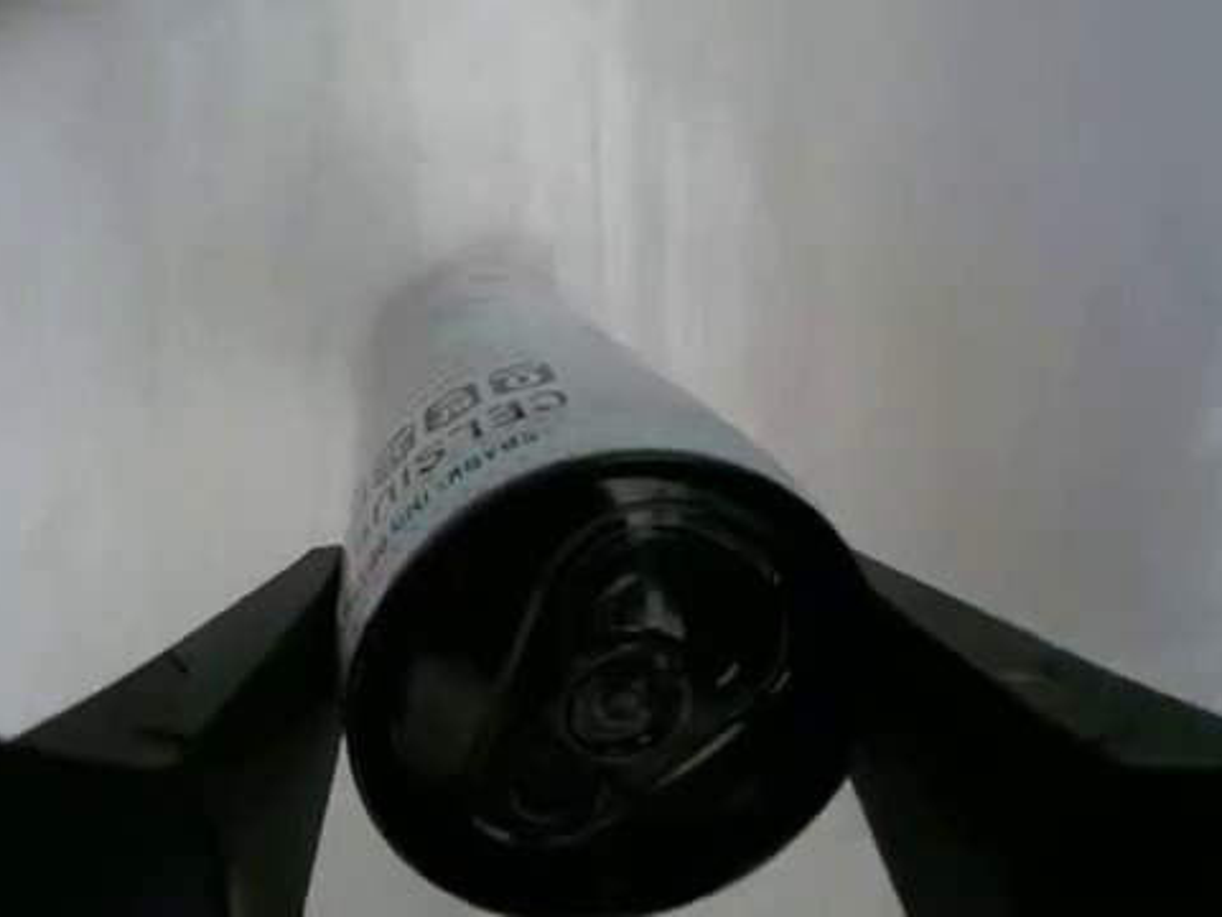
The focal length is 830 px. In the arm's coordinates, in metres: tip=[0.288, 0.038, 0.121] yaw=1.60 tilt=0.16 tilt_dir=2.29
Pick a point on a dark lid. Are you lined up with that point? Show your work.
Dark lid: pixel (591, 694)
Going straight down, the gripper lands at: (584, 599)
Error right in the picture ≈ -0.004 m
Error up in the picture ≈ 0.000 m
Picture right, in the arm's axes = (cos(yaw), sin(yaw)) = (cos(1.60), sin(1.60)) = (-0.029, 1.000)
Picture up, in the arm's axes = (-sin(yaw), cos(yaw)) = (-1.000, -0.029)
Move = error right × picture right + error up × picture up = -0.004 × (-0.029, 1.000) + 0.000 × (-1.000, -0.029) = (0.000, -0.004) m
New position = tip + move = (0.288, 0.038) + (0.000, -0.004) = (0.288, 0.034) m
Length of the move = √(0.000² + (-0.004)²) = 0.004 m
Lined up (within 0.02 m)? 0.004 < 0.02, so yes
